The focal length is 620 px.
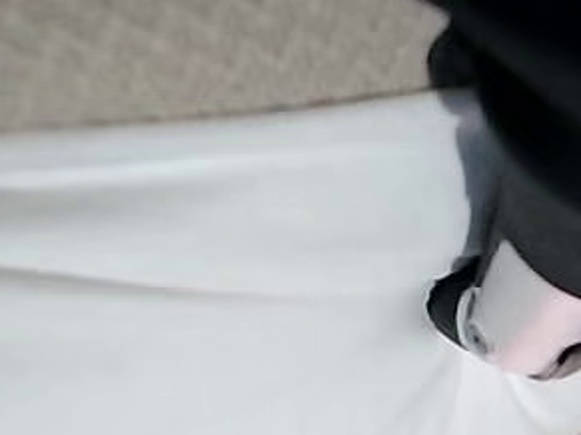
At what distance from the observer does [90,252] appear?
10.5 centimetres

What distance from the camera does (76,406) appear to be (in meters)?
0.125

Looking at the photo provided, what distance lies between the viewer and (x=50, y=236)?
101 mm

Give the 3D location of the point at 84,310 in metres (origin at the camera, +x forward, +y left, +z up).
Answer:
(0.115, 0.038, -0.017)

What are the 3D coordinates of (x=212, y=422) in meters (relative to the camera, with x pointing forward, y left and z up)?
(0.152, 0.020, -0.052)

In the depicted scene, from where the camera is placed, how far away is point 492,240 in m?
0.156

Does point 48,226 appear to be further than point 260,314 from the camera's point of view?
No

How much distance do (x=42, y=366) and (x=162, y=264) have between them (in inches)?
1.20

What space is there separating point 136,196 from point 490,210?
0.310ft

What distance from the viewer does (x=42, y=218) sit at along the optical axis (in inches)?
3.87

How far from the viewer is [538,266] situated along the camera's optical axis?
126mm

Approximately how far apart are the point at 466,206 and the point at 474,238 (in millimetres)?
10

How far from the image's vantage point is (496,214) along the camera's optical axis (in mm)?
156

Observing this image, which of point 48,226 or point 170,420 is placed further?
point 170,420

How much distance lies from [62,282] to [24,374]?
0.021m

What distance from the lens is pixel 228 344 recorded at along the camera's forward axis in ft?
0.456

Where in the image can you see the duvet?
(96, 418)
